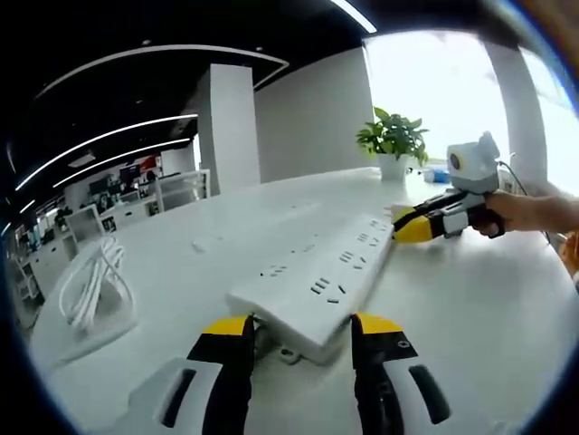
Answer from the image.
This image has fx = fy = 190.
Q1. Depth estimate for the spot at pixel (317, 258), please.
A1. 14.9 centimeters or so.

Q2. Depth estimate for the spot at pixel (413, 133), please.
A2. 69.8 centimeters or so.

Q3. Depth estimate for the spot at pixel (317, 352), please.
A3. 8.9 centimeters or so.

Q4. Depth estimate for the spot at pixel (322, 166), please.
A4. 273.3 centimeters or so.

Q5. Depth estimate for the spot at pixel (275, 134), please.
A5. 314.9 centimeters or so.

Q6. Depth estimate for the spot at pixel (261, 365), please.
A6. 9.8 centimeters or so.

